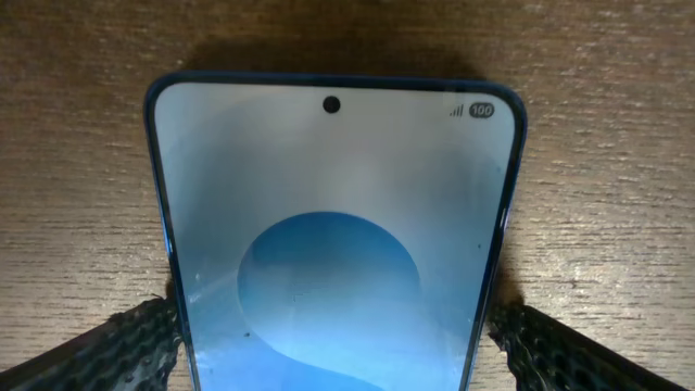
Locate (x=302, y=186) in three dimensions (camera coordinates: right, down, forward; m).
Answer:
(-0.010, -0.002, 0.076)

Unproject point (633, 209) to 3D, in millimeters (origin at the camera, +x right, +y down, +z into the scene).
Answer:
(71, 3, 87)

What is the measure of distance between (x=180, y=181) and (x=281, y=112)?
0.027 metres

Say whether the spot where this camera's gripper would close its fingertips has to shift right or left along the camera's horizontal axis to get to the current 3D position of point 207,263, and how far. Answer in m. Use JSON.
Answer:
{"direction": "left", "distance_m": 0.033}

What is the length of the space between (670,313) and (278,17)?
0.422 feet

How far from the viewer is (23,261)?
0.320 feet

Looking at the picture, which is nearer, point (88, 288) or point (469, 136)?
point (469, 136)

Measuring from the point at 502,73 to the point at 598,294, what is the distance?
0.068 meters

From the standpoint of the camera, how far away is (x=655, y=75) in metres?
0.076

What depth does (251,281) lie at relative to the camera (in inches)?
3.36

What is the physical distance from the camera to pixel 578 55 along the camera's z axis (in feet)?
0.245

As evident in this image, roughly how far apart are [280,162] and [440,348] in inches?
2.49

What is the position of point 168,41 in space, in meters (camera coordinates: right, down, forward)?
(-0.039, -0.033, 0.075)

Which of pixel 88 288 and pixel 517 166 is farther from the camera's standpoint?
pixel 88 288

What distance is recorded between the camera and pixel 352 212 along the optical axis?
78 mm

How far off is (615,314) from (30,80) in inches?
6.31

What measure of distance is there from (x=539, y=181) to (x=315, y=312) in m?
0.064

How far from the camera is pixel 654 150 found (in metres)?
0.082

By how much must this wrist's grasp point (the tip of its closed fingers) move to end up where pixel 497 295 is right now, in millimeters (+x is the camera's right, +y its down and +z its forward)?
(42, -6, 2)

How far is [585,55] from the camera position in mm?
75

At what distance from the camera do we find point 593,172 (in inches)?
3.31

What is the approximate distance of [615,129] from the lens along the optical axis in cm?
8.0

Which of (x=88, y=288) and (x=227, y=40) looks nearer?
(x=227, y=40)

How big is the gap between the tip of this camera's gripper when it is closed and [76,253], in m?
0.076
